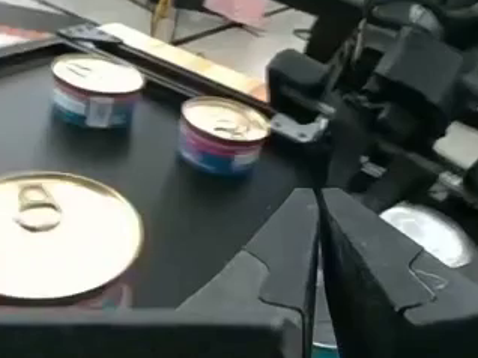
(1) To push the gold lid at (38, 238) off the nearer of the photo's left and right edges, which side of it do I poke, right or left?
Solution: Right
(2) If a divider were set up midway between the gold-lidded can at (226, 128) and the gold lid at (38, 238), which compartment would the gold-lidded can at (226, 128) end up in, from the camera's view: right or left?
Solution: Right
